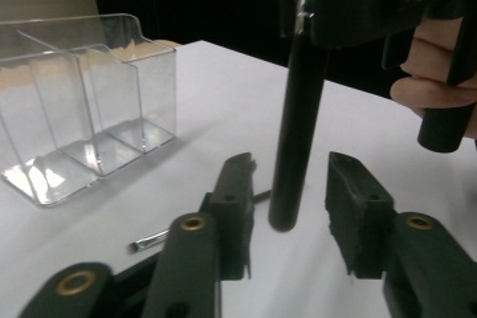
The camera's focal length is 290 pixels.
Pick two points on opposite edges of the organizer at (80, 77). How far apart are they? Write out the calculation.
Physical span ≈ 12.9 cm
Edges: (78, 17), (78, 190)
Span in pixels = 190 - 17 = 173 px
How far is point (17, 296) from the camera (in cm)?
14.7
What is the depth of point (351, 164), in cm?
9.5
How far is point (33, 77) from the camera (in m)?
0.151
